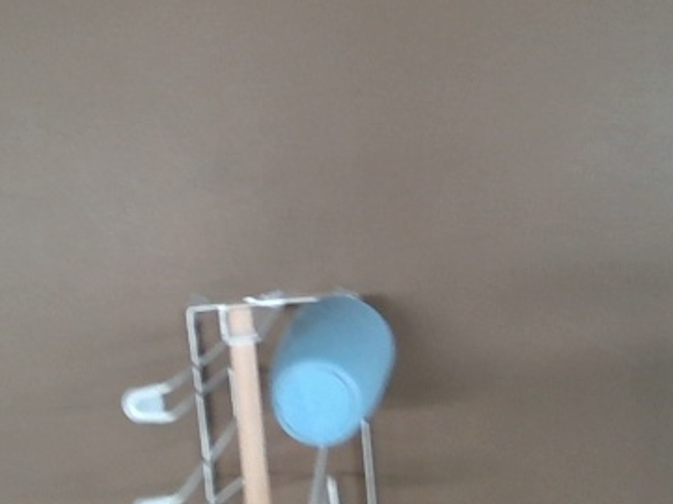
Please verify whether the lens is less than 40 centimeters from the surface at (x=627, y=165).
nope
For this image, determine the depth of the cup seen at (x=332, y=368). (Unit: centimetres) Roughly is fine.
40 centimeters
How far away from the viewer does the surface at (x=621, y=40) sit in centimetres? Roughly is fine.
56 centimeters
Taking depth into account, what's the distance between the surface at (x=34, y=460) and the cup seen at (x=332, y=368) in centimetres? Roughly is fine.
32 centimeters
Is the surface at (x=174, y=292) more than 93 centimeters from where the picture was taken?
nope
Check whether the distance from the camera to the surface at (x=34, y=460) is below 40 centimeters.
nope
